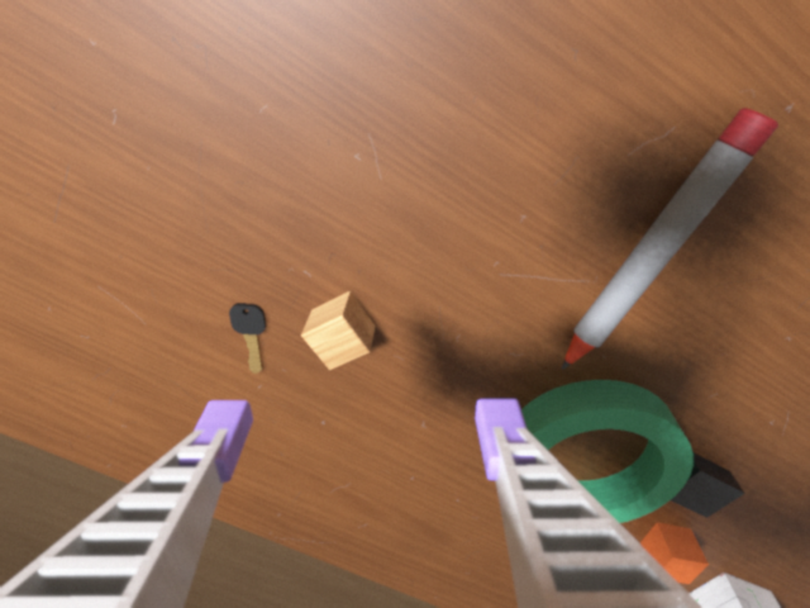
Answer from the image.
how much left or right till im lined up with the key
A: 77 mm to the right
B: 77 mm to the left

B

What's the horizontal offset of the block near (339, 331) from the tool tip in this view?
A: 21 mm to the right
B: 21 mm to the left

B

Along the approach vector, what's the offset from the TCP to the block near (708, 488)?
A: 46 mm
B: 99 mm

B

From the fingertips, how far forward (along the gripper axis) is the marker?
A: 305 mm
B: 177 mm
C: 103 mm

C

